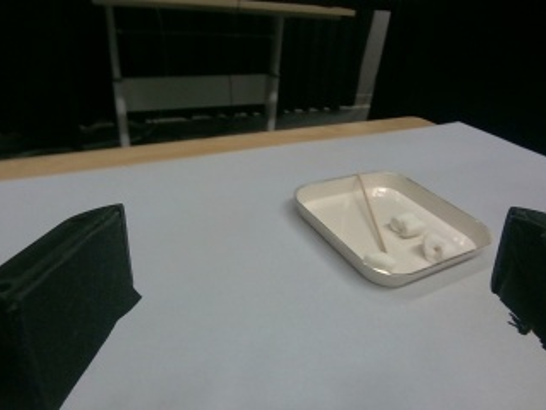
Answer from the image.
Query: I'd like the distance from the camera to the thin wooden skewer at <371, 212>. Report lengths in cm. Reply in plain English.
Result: The distance between the lens and the thin wooden skewer at <371, 212> is 38.0cm.
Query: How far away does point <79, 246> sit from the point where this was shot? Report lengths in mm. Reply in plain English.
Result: Looking through the camera, point <79, 246> is about 69mm away.
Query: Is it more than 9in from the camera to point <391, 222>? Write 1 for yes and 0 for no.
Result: 1
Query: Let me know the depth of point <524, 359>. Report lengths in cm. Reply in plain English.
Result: The range from the camera to point <524, 359> is 24.6cm.
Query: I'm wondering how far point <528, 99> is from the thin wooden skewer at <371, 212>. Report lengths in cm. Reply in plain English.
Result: The segment joining the thin wooden skewer at <371, 212> and point <528, 99> has a length of 81.3cm.
